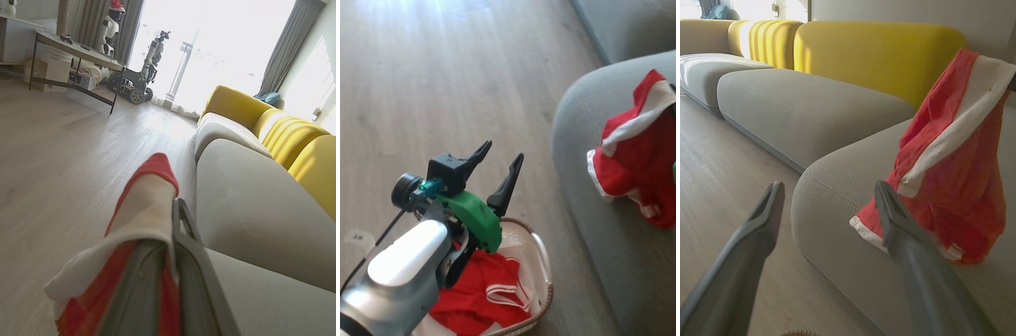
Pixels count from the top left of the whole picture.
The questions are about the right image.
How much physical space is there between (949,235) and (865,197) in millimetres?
175

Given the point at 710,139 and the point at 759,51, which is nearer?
the point at 710,139

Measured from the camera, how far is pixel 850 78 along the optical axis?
1347 millimetres

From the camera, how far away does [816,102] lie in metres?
0.936

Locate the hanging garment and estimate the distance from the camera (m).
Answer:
(957,187), 0.264 m

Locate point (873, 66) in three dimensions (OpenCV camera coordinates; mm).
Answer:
(137, -549, 1221)

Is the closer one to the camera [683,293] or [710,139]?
[683,293]

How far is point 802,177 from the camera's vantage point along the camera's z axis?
0.556 meters

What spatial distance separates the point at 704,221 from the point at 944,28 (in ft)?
4.239

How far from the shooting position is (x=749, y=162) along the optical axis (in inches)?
46.30

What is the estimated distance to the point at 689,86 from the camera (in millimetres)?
1756

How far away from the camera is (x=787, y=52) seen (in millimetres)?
1748

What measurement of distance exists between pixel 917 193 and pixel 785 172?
93.7cm

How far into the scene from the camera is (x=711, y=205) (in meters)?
0.885

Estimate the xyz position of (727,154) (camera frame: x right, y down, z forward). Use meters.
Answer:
(-0.669, -0.074, 1.226)

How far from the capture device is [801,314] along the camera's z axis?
58.5 cm

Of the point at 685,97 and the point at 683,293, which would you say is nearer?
the point at 683,293

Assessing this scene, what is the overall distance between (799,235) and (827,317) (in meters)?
0.223
